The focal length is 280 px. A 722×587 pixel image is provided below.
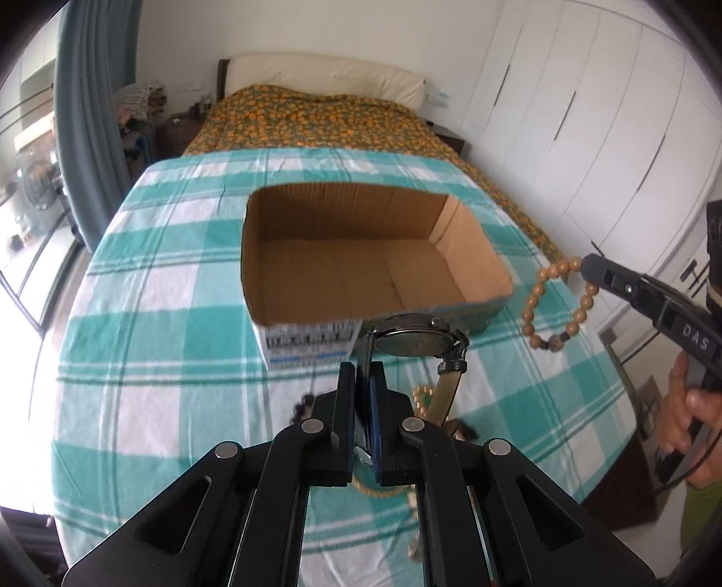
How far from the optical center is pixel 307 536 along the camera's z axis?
0.171 metres

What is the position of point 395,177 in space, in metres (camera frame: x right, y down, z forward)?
(0.087, -0.283, 0.603)

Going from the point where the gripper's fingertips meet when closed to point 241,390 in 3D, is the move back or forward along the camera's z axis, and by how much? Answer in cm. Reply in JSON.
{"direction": "forward", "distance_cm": 11.8}

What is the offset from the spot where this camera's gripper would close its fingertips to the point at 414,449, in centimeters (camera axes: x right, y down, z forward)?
(1.6, 0.6, -6.3)

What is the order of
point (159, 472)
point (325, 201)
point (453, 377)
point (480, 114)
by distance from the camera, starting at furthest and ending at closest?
point (480, 114), point (325, 201), point (159, 472), point (453, 377)

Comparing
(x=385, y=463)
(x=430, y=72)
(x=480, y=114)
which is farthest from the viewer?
(x=480, y=114)

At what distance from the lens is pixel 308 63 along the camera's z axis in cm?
154.7

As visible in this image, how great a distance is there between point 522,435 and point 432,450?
0.298 metres

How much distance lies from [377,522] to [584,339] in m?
0.464

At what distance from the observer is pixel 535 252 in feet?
1.703

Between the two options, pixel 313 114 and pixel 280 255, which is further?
pixel 313 114

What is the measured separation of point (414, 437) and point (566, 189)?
7.468 feet

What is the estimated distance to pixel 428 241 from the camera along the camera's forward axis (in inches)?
17.84

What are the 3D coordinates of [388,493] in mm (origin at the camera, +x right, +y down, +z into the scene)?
(27, 177, 208)

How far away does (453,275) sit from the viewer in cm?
40.7

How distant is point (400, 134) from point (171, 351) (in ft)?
6.738

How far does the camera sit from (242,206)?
0.436m

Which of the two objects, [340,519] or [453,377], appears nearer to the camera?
[453,377]

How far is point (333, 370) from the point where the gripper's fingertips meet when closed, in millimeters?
162

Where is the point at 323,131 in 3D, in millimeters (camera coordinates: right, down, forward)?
(-223, -1084, 1559)

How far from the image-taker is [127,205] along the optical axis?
391 millimetres

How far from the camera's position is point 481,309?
0.920ft

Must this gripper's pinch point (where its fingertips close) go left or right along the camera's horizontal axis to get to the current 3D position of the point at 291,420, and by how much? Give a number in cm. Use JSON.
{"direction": "left", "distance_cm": 6.1}

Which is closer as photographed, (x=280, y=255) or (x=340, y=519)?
(x=340, y=519)

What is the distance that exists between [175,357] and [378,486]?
0.801ft

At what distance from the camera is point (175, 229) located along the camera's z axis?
37.0 cm

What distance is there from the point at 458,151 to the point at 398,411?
112.94 inches
